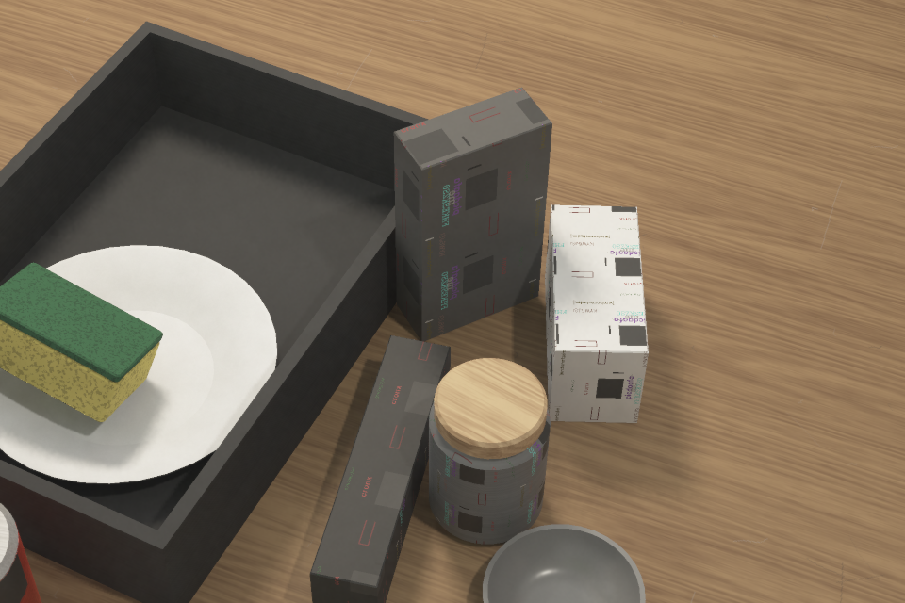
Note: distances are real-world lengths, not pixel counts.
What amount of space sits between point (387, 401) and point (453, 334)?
0.110 metres

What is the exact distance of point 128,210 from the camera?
118.4cm

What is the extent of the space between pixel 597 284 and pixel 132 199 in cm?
35.9

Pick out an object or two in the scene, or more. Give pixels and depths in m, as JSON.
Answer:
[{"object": "sponge", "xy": [73, 342], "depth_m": 1.013}, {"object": "box", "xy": [381, 478], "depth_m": 0.983}]

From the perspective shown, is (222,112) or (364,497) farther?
(222,112)

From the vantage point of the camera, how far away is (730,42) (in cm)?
132.1

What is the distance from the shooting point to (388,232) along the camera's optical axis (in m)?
1.074

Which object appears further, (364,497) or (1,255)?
(1,255)

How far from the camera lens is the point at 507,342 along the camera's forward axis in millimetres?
1111

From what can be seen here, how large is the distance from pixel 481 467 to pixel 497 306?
0.670 feet

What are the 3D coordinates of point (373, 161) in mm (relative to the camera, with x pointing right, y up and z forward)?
(-57, 101, 1189)

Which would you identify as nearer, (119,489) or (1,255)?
(119,489)

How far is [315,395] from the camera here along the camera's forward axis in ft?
3.443

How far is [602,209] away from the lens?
1094 millimetres

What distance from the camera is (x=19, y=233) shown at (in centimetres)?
113.7

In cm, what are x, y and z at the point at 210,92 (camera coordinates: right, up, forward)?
(-17.9, 15.4, 122.0)

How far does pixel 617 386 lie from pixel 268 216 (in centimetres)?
29.9

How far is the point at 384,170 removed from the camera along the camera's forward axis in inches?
46.86
